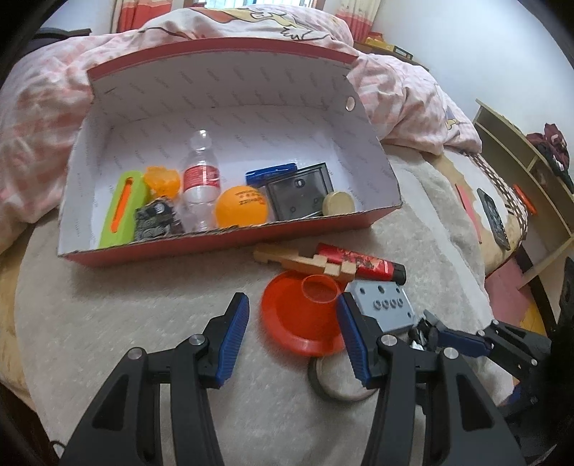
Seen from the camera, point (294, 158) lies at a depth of 0.210 metres.
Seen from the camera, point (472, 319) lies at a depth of 0.161 metres.
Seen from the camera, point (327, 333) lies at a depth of 0.122 metres.
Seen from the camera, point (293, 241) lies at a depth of 0.182 metres.
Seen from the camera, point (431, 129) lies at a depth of 0.342 metres.
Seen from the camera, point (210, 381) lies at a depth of 0.063 metres.
